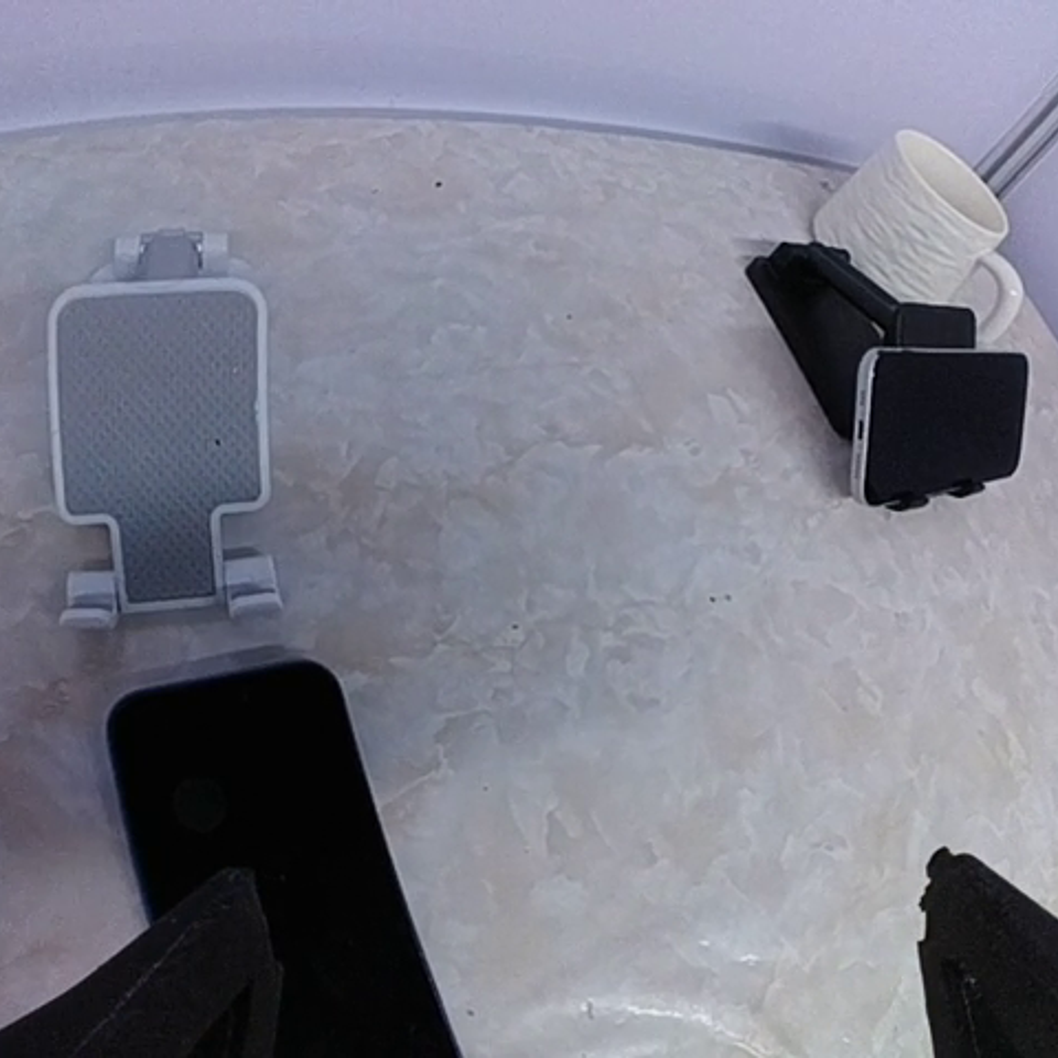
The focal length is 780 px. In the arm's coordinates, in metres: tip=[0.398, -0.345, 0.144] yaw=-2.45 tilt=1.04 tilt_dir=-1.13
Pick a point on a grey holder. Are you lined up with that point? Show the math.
Grey holder: pixel (159, 446)
Going straight down, the gripper lands at: (423, 929)
Error right in the image ≈ -0.092 m
Error up in the image ≈ 0.121 m
Image right, in the arm's axes = (cos(yaw), sin(yaw)) = (cos(-2.45), sin(-2.45)) = (-0.770, -0.638)
Image up, in the arm's axes = (-sin(yaw), cos(yaw)) = (0.638, -0.770)
Move = error right × image right + error up × image up = -0.092 × (-0.770, -0.638) + 0.121 × (0.638, -0.770) = (0.148, -0.034) m
Goal = tip + move = (0.398, -0.345) + (0.148, -0.034) = (0.546, -0.379) m
Distance to move = √(0.148² + (-0.034)²) = 0.152 m
Lined up (within 0.02 m)? 0.152 ≥ 0.02, so no
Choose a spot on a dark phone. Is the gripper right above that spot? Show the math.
Dark phone: pixel (239, 770)
Going straight down, the gripper lands at: (423, 929)
Error right in the image ≈ -0.054 m
Error up in the image ≈ 0.040 m
Image right, in the arm's axes = (cos(yaw), sin(yaw)) = (cos(-2.45), sin(-2.45)) = (-0.770, -0.638)
Image up, in the arm's axes = (-sin(yaw), cos(yaw)) = (0.638, -0.770)
Move = error right × image right + error up × image up = -0.054 × (-0.770, -0.638) + 0.040 × (0.638, -0.770) = (0.067, 0.004) m
Goal = tip + move = (0.398, -0.345) + (0.067, 0.004) = (0.465, -0.341) m
Distance to move = √(0.067² + 0.004²) = 0.067 m
Lined up (within 0.02 m)? 0.067 ≥ 0.02, so no
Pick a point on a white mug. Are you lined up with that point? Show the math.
White mug: pixel (915, 219)
Going straight down, the gripper lands at: (423, 929)
Error right in the image ≈ 0.227 m
Error up in the image ≈ 0.337 m
Image right, in the arm's axes = (cos(yaw), sin(yaw)) = (cos(-2.45), sin(-2.45)) = (-0.770, -0.638)
Image up, in the arm's axes = (-sin(yaw), cos(yaw)) = (0.638, -0.770)
Move = error right × image right + error up × image up = 0.227 × (-0.770, -0.638) + 0.337 × (0.638, -0.770) = (0.040, -0.404) m
Goal = tip + move = (0.398, -0.345) + (0.040, -0.404) = (0.438, -0.749) m
Distance to move = √(0.040² + (-0.404)²) = 0.406 m
Lined up (within 0.02 m)? 0.406 ≥ 0.02, so no
